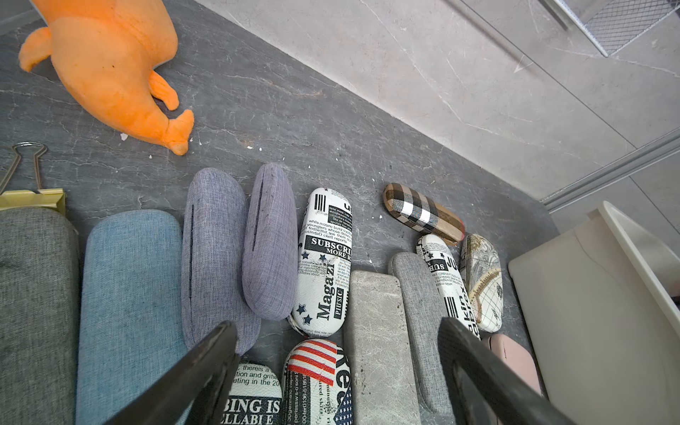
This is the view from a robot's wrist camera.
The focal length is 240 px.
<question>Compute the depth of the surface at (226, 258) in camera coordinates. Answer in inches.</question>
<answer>Approx. 7.7 inches</answer>
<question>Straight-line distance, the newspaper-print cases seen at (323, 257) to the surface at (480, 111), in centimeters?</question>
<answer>Approx. 54.9 centimeters</answer>
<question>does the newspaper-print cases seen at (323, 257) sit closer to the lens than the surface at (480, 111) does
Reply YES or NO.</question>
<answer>YES</answer>
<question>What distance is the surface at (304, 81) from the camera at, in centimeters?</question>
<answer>Approx. 47.8 centimeters</answer>
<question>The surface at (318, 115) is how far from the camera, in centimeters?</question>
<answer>Approx. 44.1 centimeters</answer>
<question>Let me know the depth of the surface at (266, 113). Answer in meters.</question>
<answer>Approx. 0.383 meters</answer>
